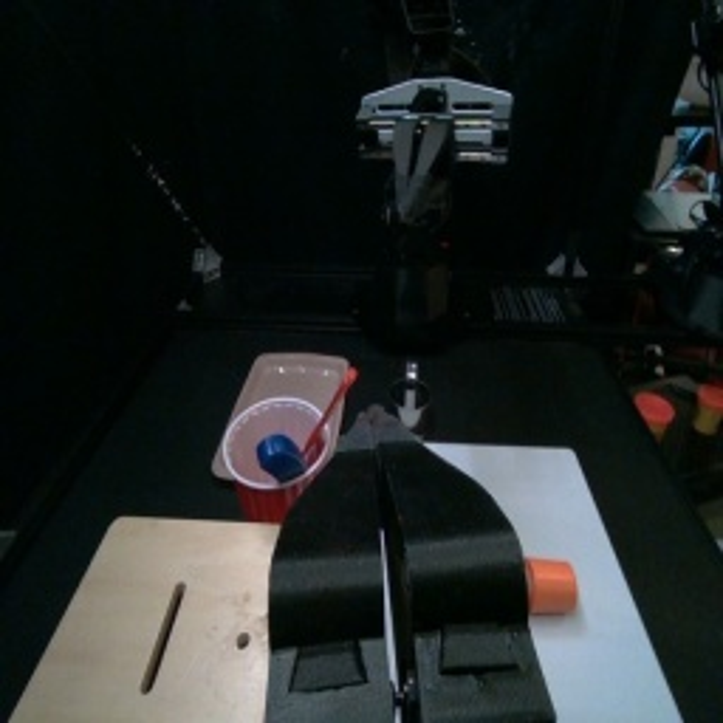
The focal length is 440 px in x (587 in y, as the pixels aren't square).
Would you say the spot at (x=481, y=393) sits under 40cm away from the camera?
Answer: No
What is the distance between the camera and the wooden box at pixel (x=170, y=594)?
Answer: 30.9cm
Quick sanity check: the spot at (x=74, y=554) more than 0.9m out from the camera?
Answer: No
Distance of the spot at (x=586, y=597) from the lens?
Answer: 43.2cm
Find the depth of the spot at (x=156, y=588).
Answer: 31.2cm
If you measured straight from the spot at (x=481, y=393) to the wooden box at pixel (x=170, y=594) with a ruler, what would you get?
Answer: 47.6cm
